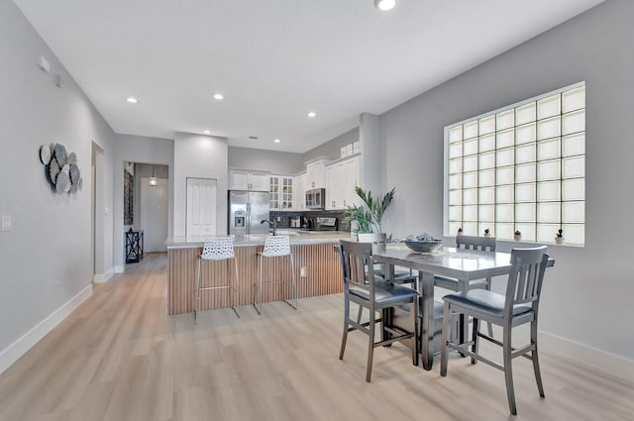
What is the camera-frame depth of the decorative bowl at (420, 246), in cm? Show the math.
Edges: (404, 243), (441, 242)
Real size across the line of sight ~ 31.2 cm
Size in pixels = sqrt((441 - 404)**2 + (243 - 242)**2) = 37 px
Focal length ~ 290 px
Distance from the camera = focal length * real size / size in pixels = 290 * 31.2 / 37 = 244.5 cm
